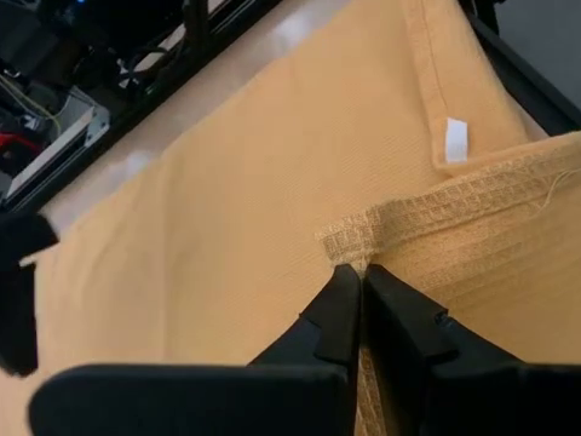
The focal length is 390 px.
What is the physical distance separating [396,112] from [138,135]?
382 mm

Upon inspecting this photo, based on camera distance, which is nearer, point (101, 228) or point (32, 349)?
point (32, 349)

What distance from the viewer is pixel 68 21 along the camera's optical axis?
18.37 inches

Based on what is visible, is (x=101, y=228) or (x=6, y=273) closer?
(x=6, y=273)

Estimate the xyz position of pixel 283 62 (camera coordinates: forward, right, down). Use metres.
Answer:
(0.395, -0.006, -0.156)

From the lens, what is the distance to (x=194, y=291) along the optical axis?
32.1 cm

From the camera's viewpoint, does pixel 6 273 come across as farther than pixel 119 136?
No

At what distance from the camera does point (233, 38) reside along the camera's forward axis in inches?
19.12

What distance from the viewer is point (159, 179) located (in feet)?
1.45

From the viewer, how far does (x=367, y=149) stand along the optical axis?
27.5 centimetres

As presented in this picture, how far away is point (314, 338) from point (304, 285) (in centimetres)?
19.2

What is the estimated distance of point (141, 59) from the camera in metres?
0.57

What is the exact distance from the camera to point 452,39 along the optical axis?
264 millimetres

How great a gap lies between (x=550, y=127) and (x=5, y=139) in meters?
4.36

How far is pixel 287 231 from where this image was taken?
28.7 cm

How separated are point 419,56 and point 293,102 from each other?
11.9 centimetres

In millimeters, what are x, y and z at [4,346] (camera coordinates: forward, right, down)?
(269, -185, 84)
